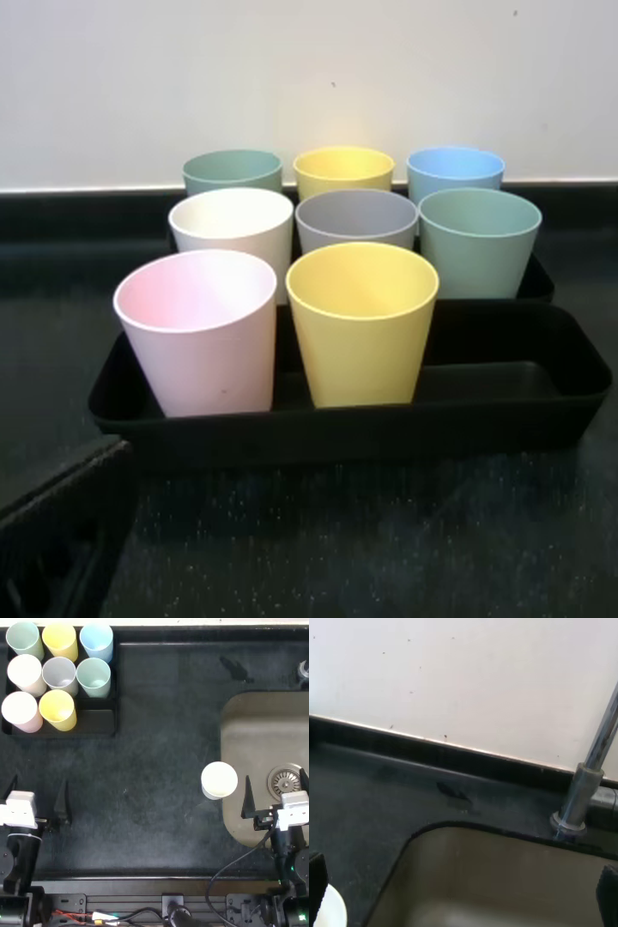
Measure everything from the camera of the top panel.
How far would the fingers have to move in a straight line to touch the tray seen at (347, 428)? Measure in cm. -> 18.2 cm.
